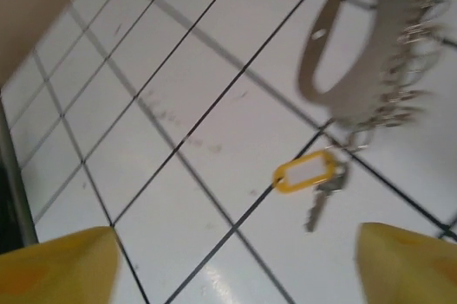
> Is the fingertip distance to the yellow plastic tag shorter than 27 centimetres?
Yes
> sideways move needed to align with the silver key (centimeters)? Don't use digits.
Right seven centimetres
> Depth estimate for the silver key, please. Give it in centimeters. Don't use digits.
Twenty-four centimetres
